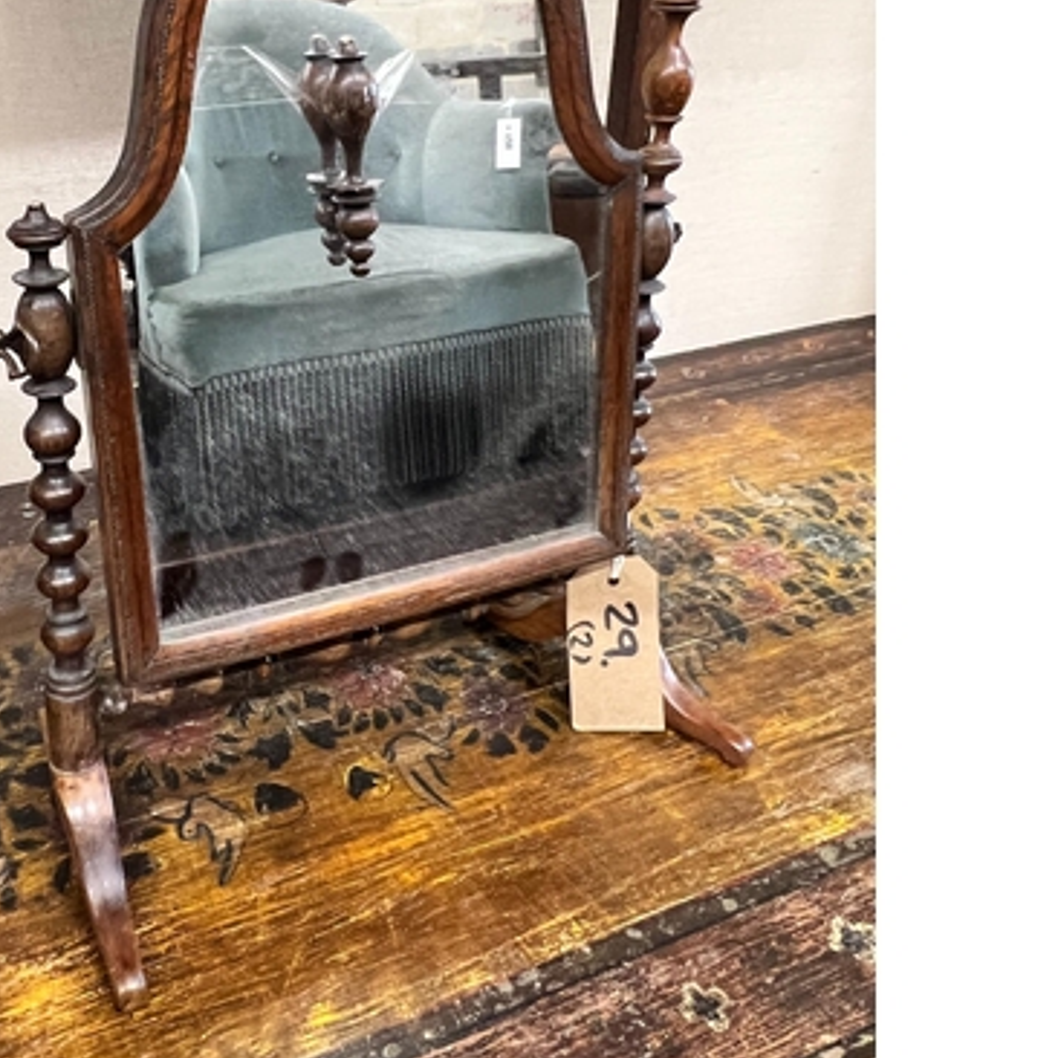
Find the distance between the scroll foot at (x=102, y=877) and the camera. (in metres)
0.687
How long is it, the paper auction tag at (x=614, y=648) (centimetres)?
7.8
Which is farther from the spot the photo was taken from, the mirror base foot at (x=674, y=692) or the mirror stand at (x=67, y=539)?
mirror base foot
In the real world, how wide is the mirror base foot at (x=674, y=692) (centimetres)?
3.3
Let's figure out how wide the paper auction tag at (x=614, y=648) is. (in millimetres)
43
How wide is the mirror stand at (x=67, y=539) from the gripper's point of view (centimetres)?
36.9
